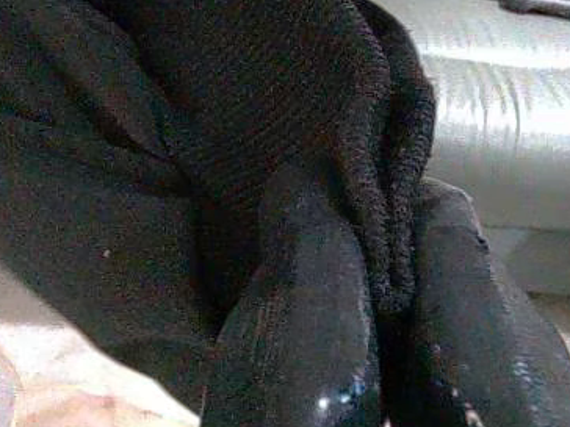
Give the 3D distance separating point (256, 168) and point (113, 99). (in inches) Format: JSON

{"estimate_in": 1.3}

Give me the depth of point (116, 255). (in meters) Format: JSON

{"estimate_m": 0.121}

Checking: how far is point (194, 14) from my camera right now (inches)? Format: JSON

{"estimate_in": 4.3}

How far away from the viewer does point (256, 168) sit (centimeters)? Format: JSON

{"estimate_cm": 10.5}

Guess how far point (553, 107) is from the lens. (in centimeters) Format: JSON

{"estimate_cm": 85.0}

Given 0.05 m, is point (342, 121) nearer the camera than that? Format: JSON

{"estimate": false}

